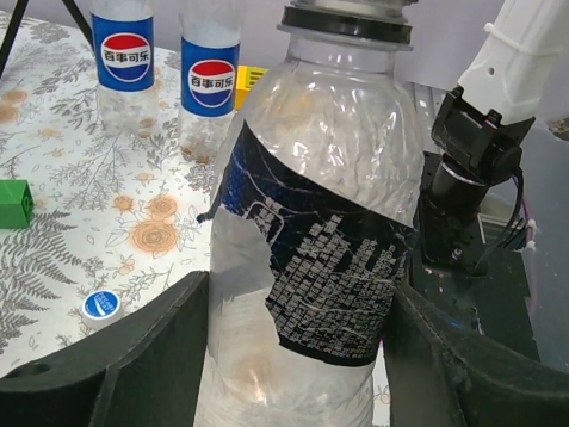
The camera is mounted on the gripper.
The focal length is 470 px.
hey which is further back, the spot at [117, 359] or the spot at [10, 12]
The spot at [10, 12].

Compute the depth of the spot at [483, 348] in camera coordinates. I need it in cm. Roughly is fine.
~9 cm.

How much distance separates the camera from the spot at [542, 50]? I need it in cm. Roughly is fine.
~38 cm.

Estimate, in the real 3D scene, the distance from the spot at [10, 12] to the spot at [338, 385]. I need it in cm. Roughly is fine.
~83 cm.

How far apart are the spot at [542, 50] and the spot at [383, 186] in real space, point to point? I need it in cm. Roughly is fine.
~36 cm.

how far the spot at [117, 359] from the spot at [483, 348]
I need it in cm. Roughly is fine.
~7 cm.

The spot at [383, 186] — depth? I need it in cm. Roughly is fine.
~10 cm.

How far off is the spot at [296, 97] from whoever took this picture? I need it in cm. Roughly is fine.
~10 cm.

